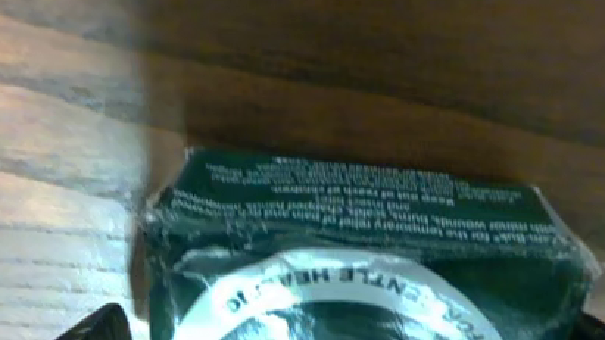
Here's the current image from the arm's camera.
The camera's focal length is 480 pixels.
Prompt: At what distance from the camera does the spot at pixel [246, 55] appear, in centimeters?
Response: 8.2

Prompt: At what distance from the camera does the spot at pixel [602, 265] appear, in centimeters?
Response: 9.3

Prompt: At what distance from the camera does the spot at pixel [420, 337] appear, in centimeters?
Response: 6.9

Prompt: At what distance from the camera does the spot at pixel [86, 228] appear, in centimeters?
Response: 9.8

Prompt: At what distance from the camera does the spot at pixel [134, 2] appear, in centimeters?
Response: 8.1

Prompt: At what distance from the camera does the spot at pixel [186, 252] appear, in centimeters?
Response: 6.9

